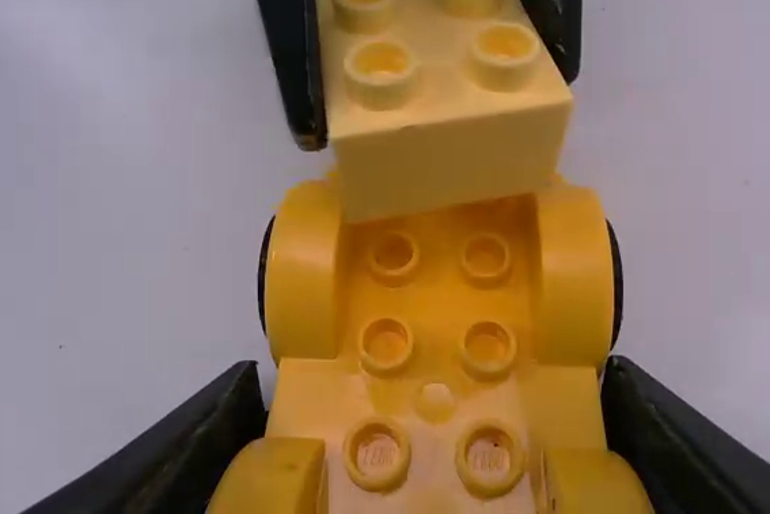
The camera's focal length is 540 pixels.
[INFO] the block at pixel column 450, row 99 above/below tool axis (wrist cam): up 53 mm
[INFO] the block at pixel column 450, row 99 offset from gripper (L/R): right 2 mm
[INFO] depth reading for the block at pixel column 450, row 99: 71 mm
